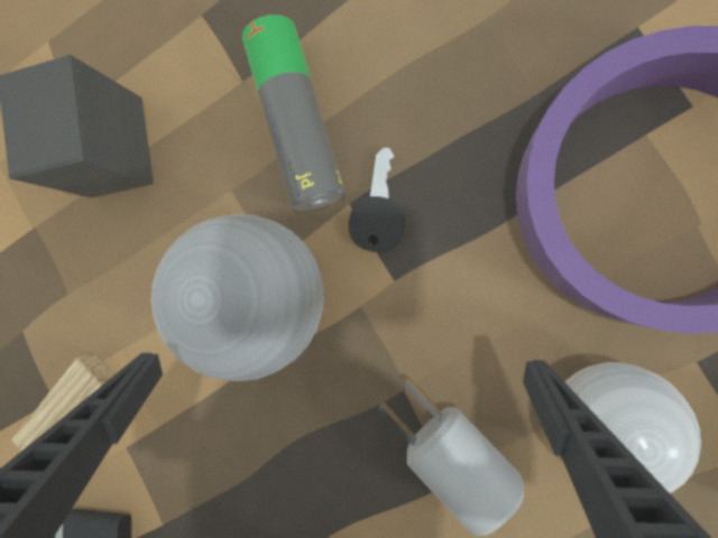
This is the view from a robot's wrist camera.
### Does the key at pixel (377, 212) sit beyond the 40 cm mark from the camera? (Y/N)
N

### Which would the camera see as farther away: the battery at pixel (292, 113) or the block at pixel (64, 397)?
the block

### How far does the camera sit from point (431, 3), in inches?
6.9 in

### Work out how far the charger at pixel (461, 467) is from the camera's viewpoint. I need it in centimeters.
14.4 cm

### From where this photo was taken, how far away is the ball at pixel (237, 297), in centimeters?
12.9 cm

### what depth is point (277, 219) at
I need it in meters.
0.185 m

